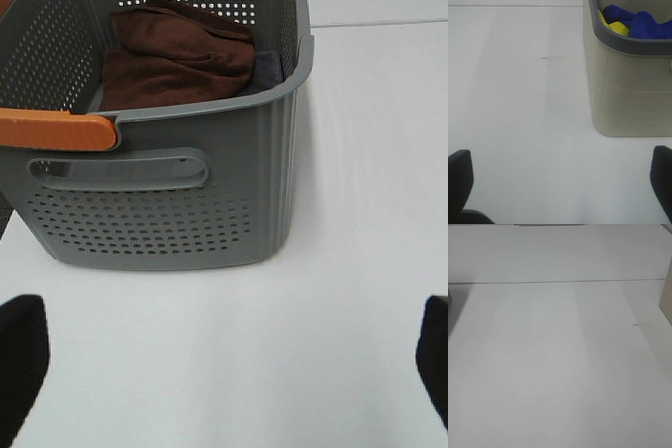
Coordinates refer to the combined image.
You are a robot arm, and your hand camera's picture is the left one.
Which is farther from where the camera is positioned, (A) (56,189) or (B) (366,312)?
(B) (366,312)

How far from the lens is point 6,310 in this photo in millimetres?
107

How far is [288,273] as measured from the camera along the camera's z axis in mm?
421

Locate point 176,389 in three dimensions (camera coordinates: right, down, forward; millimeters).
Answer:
(-36, 127, 371)

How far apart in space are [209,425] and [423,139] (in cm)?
36.1

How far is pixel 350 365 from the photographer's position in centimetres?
36.6

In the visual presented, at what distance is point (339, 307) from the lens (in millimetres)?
395

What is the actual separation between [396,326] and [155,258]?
0.21 meters

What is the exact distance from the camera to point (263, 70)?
0.55 meters

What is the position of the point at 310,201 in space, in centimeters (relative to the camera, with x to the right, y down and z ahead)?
(8.7, -2.2, 46.8)

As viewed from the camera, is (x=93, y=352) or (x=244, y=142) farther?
(x=93, y=352)

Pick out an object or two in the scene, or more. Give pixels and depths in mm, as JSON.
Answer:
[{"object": "brown folded towel", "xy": [178, 56], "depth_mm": 527}]

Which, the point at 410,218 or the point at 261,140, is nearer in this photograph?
the point at 261,140

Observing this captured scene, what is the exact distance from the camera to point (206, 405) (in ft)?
1.19

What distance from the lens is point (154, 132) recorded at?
11.11 inches

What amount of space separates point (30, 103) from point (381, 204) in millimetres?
345

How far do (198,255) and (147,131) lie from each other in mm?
150

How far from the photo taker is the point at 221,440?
1.132ft
